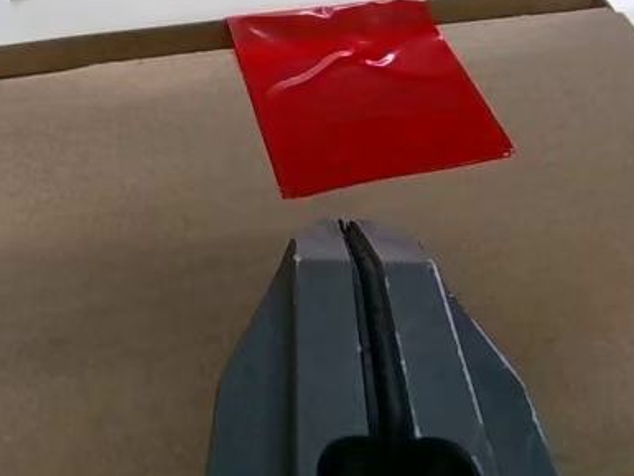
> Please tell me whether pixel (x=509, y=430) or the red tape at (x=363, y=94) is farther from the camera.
the red tape at (x=363, y=94)
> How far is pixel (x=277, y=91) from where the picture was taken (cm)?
12.8 cm
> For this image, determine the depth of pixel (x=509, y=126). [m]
0.130 m
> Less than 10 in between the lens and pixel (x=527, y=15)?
yes
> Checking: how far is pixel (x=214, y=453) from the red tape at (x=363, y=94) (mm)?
87 mm
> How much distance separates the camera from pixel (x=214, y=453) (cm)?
6.2 cm
